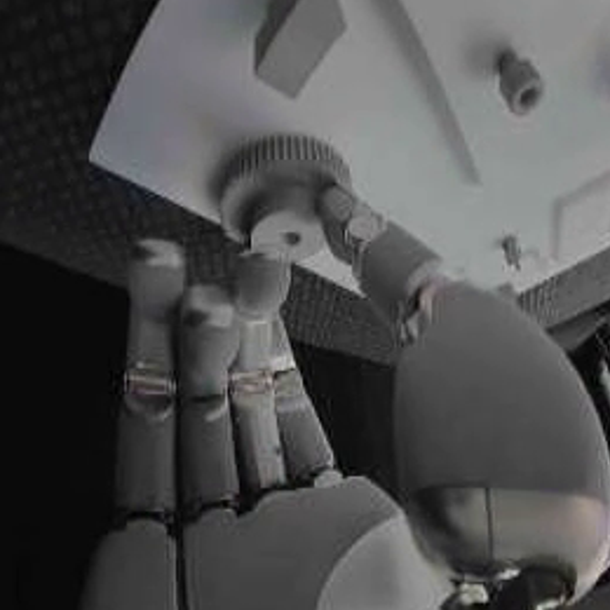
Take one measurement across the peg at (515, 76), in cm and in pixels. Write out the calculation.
True size: about 1.7 cm
Endpoints: (502, 54), (534, 107)
Size in the image = sqrt((534 - 502)^2 + (107 - 54)^2) = 62 px
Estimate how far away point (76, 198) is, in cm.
11.2
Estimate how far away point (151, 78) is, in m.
0.083
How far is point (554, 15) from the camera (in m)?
0.071
